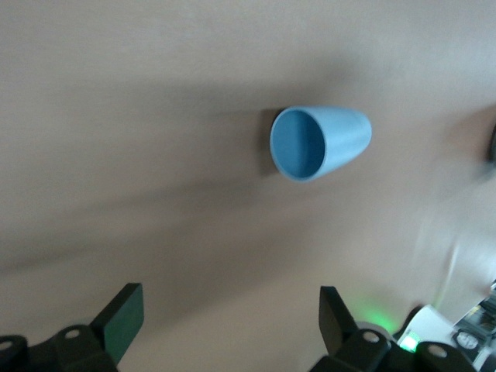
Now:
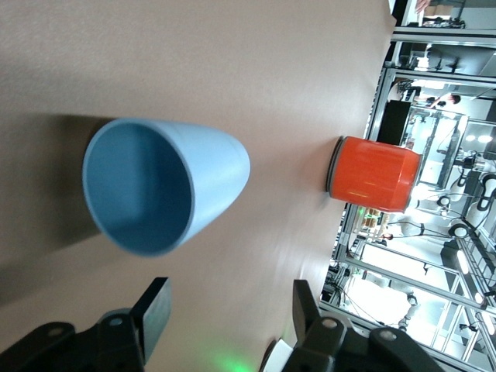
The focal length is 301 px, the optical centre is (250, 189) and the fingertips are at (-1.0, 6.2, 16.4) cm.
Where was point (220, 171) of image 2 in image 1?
[346, 134]
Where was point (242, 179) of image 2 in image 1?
[365, 140]
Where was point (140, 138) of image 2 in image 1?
[298, 118]
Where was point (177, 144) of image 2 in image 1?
[317, 119]
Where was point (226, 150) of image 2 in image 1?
[351, 121]
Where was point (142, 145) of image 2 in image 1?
[299, 121]
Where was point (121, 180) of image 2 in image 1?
[289, 142]
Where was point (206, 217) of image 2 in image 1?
[335, 161]
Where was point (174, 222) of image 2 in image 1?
[315, 163]
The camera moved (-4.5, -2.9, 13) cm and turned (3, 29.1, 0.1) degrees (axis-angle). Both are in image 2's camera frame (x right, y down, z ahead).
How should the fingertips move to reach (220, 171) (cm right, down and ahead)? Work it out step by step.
Same point in image 1: (346, 134)
Lens distortion: small
With the camera's turn undone = (346, 134) rotated by (-3, -29.1, -0.1) degrees = (189, 152)
Shift in x = 189 - 220 = -31 px
Pixels from centre = 189 - 250 = -61 px
Depth = (focal length * move right - pixels from centre * move ahead) / shift = (301 * (-4.5) - (-61) * 13) / (-31) = (-1354.5 - (-793)) / (-31) = -561.5 / (-31) = 18.1 cm
Right of the camera = (x - centre x) * depth / focal length = (220 - 250) * 18.1 / 301 = -1.8 cm
Down from the camera = (y - centre y) * depth / focal length = (171 - 189) * 18.1 / 301 = -1.1 cm
From the fingertips = (right, down, depth) - fingertips = (-1.8, -1.1, 18.1) - (-1.0, 6.2, 16.4) = (-0.8, -7.3, 1.7) cm
Between the fingers? no
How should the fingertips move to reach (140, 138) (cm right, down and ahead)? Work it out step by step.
Same point in image 1: (298, 118)
Lens distortion: small
With the camera's turn undone = (298, 118) rotated by (-3, -29.1, -0.1) degrees = (140, 132)
Shift in y = 132 - 138 = -6 px, too small to triangulate
Estimated depth ~ 19.2 cm
Right of the camera = (x - centre x) * depth / focal length = (140 - 250) * 19.2 / 301 = -7.0 cm
Down from the camera = (y - centre y) * depth / focal length = (138 - 189) * 19.2 / 301 = -3.3 cm
From the fingertips = (right, down, depth) - fingertips = (-7.0, -3.3, 19.2) - (-1.0, 6.2, 16.4) = (-6.0, -9.5, 2.8) cm
Between the fingers? no
